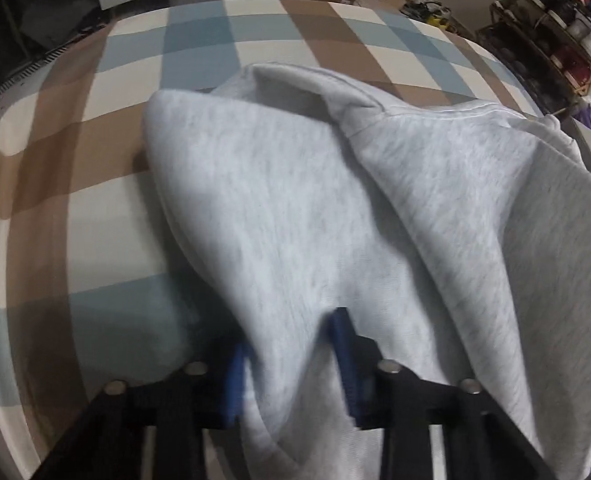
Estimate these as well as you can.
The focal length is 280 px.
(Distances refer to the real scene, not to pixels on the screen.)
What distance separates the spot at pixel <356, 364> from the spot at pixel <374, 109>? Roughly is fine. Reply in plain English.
The real-world distance between the spot at pixel <356, 364> and the spot at pixel <374, 109> is approximately 0.13 m.
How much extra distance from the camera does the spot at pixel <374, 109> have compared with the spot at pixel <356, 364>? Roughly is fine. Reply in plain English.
In this image, the spot at pixel <374, 109> is behind the spot at pixel <356, 364> by roughly 0.05 m.
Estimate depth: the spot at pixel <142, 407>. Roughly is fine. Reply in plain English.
From the look of it, the spot at pixel <142, 407> is 0.06 m from the camera.
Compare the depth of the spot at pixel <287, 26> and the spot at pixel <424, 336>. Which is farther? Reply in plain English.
Of the spot at pixel <287, 26> and the spot at pixel <424, 336>, the more distant from the viewpoint is the spot at pixel <287, 26>.
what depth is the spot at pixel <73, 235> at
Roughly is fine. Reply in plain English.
The range from the camera to the spot at pixel <73, 235> is 0.11 m.
